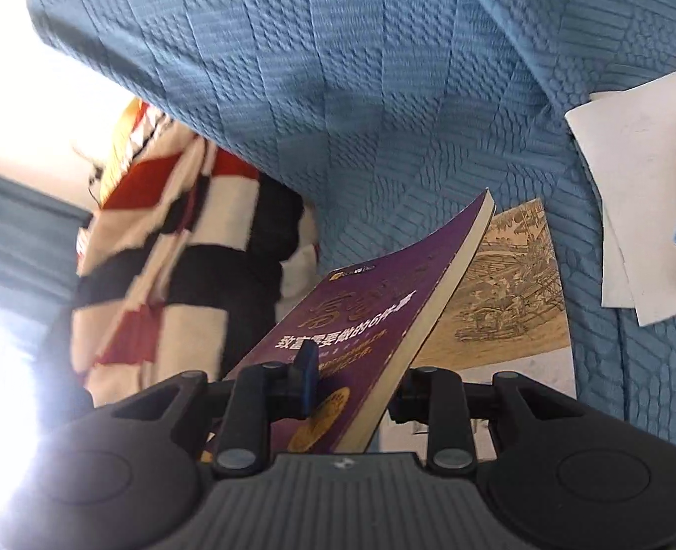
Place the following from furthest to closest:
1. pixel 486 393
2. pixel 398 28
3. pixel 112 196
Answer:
pixel 112 196 > pixel 398 28 > pixel 486 393

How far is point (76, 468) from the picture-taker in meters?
0.047

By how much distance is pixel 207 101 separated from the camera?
35.9 centimetres

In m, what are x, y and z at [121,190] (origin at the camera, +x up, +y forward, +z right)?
(0.140, 0.541, -0.366)

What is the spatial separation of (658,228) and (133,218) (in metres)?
0.662

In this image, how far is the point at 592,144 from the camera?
23.7cm

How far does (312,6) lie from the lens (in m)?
0.248

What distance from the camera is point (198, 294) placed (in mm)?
431

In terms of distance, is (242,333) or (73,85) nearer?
(242,333)

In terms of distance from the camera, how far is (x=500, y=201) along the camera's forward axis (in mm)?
305

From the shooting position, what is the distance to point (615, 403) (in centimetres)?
18.8

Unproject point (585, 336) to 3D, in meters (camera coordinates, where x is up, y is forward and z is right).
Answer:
(-0.045, 0.220, 0.175)

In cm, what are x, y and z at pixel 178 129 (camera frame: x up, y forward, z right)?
(22.4, 51.3, -24.9)

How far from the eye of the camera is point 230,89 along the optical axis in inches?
13.53

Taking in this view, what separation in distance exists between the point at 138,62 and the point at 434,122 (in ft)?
1.060

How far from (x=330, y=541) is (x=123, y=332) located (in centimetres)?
51.9

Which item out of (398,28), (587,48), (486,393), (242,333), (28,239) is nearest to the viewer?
(486,393)

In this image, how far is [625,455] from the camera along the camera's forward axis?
47mm

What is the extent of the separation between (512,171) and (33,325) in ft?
11.044

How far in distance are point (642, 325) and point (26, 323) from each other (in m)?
3.468

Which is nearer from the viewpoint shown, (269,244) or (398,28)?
(398,28)

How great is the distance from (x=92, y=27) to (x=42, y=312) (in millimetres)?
3092

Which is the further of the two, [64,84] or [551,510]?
[64,84]
